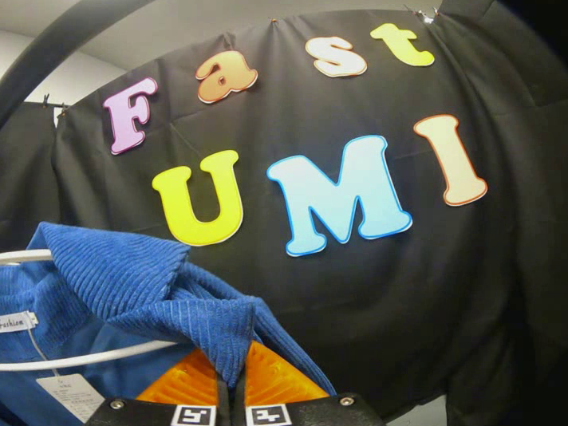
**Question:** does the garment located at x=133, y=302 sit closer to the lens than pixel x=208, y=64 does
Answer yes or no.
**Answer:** Yes.

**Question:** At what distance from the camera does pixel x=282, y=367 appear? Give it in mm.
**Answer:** 97 millimetres.

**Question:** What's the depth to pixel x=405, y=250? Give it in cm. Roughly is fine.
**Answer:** 63 centimetres.

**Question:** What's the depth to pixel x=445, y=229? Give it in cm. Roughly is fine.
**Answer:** 62 centimetres.

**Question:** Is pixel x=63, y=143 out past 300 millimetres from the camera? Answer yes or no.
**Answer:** Yes.

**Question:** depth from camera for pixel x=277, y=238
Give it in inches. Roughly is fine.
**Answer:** 27 inches.

